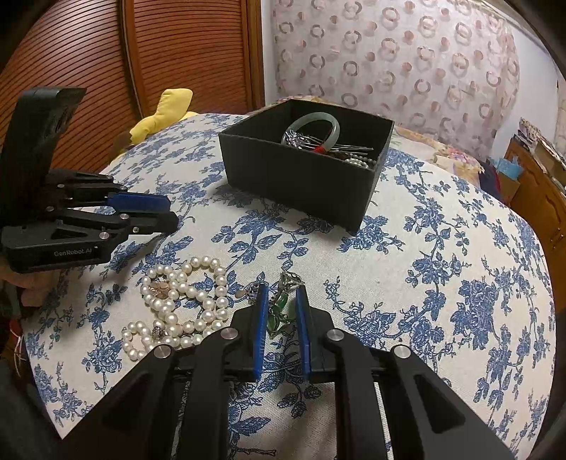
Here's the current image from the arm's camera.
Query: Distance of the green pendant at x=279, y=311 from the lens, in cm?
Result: 12.5 centimetres.
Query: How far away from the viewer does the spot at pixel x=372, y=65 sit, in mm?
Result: 1318 millimetres.
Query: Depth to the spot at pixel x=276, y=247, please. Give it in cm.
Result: 15.7 centimetres.
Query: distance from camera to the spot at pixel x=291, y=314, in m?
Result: 0.124 metres.
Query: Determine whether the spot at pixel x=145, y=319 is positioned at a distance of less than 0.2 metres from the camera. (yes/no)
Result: Yes.
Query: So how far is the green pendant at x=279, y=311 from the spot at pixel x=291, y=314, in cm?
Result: 0.7 centimetres.
